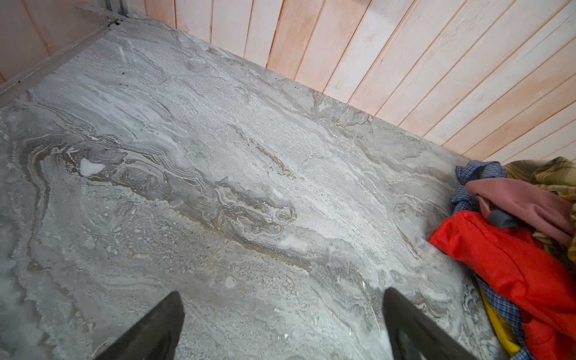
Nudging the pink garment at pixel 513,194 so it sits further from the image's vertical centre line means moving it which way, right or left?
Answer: right
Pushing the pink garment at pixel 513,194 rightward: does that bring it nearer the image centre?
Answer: no
